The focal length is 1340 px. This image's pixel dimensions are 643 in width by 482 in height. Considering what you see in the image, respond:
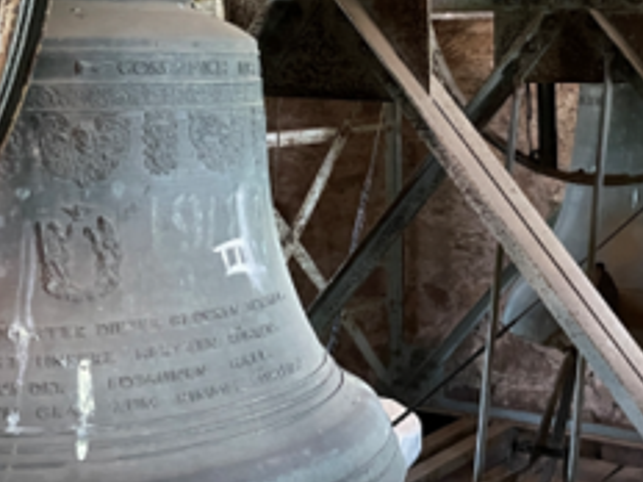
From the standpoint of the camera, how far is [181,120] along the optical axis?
1.26 meters

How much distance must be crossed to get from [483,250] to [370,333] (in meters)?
0.58

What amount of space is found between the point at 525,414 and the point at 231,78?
3.86 meters

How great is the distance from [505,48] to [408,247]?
113 inches

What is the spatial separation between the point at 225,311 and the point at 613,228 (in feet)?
6.08

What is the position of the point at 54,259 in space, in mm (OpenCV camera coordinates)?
(-236, 16, 1230)

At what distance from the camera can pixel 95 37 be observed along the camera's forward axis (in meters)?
1.19

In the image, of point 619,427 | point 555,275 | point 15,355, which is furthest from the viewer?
point 619,427

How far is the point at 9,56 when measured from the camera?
3.41ft

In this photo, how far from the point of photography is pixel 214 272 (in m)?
1.30

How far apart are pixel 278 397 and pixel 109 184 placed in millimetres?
254

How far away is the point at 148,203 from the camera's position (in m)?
1.26

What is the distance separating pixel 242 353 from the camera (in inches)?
50.4

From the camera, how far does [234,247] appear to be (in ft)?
4.34

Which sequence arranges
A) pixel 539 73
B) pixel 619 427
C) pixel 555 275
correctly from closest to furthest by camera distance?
pixel 555 275, pixel 539 73, pixel 619 427

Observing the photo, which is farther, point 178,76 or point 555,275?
point 555,275

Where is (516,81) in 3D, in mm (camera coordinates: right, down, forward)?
(364, -298, 2477)

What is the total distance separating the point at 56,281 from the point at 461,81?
12.5 ft

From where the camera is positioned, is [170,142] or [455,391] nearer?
[170,142]

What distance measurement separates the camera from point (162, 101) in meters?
1.24

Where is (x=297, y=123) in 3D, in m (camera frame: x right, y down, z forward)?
(-0.09, -0.44, 5.09)

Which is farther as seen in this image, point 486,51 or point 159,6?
point 486,51

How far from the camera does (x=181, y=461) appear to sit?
1178 millimetres
